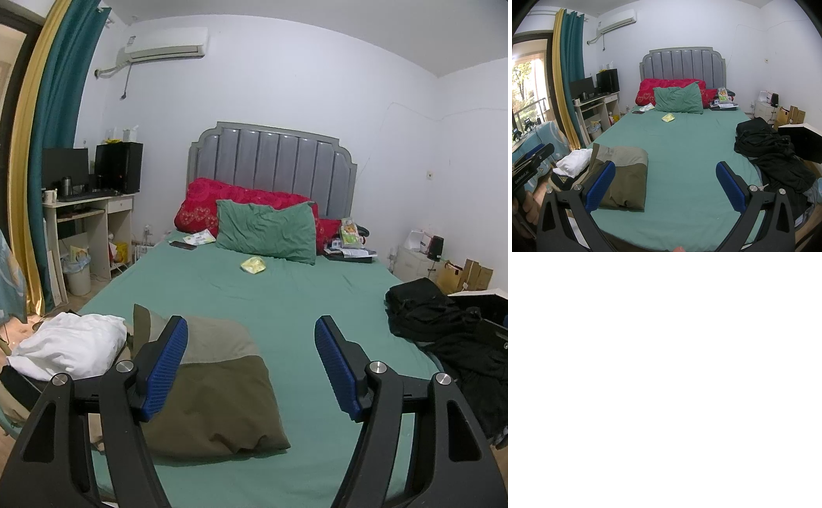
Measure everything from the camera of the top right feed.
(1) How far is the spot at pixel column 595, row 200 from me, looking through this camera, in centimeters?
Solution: 6.4 cm.
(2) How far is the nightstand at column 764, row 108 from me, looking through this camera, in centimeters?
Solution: 147.8 cm.
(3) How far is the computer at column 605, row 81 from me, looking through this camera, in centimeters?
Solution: 172.1 cm.
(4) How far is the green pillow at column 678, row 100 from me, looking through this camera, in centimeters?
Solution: 125.0 cm.
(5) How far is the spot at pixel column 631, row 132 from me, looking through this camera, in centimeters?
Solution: 97.1 cm.
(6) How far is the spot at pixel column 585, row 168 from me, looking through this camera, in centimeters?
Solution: 53.4 cm.
